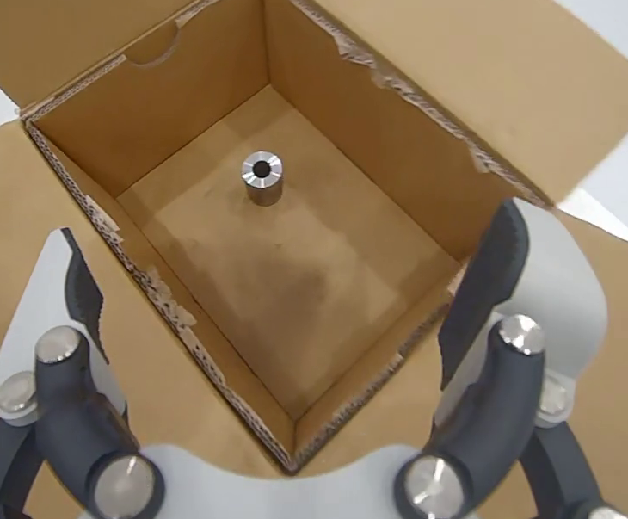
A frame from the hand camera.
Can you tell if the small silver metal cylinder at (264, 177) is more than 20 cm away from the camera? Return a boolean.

True

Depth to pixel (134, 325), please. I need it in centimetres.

Estimated at 24.5 cm.

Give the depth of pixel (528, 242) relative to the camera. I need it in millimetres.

Roughly 88 mm.

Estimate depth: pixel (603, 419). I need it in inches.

It's about 8.6 in away.

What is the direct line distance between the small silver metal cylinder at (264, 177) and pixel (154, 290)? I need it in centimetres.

Straight line: 17.8 cm.

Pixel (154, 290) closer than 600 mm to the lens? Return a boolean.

True

